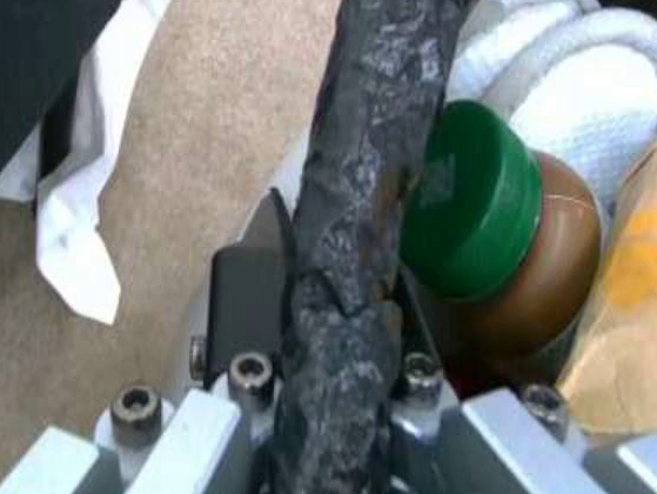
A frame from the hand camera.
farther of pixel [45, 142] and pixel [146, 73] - Pixel [146, 73]
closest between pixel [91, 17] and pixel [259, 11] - Pixel [91, 17]
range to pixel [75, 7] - 27 cm
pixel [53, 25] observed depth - 25 cm
